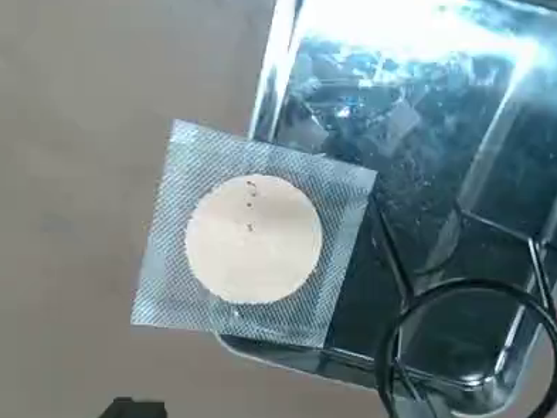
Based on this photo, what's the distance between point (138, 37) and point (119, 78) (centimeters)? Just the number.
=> 2.7
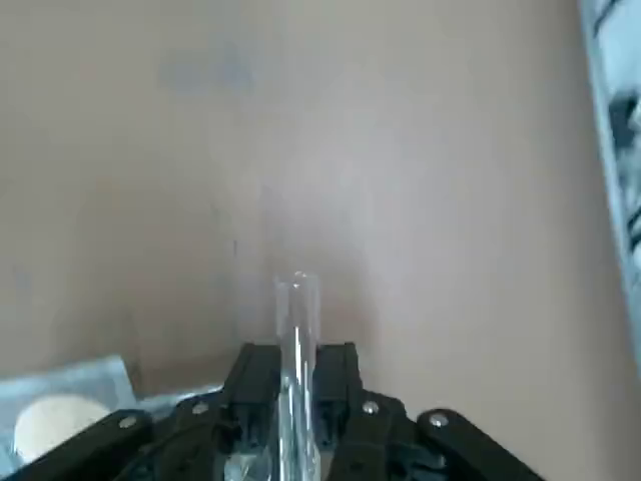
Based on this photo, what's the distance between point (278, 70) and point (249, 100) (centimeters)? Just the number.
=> 3.7
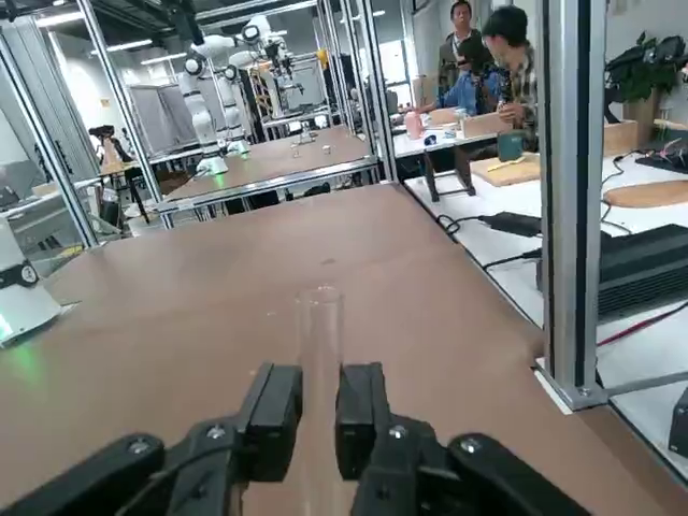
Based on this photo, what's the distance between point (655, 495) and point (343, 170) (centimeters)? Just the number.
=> 200.3
